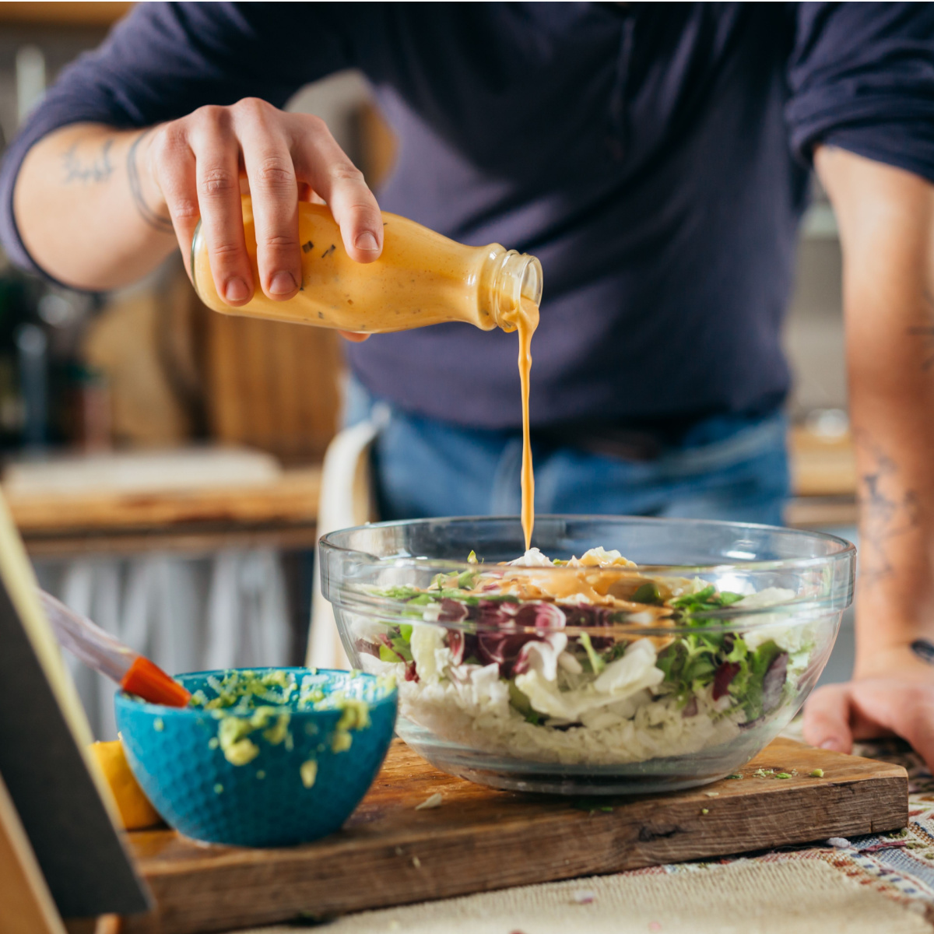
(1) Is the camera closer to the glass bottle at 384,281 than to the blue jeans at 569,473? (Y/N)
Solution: Y.
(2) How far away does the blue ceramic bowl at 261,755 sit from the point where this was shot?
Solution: 657 millimeters.
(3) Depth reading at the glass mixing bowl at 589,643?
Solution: 707 millimeters.
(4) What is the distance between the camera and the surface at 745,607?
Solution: 730 millimeters.
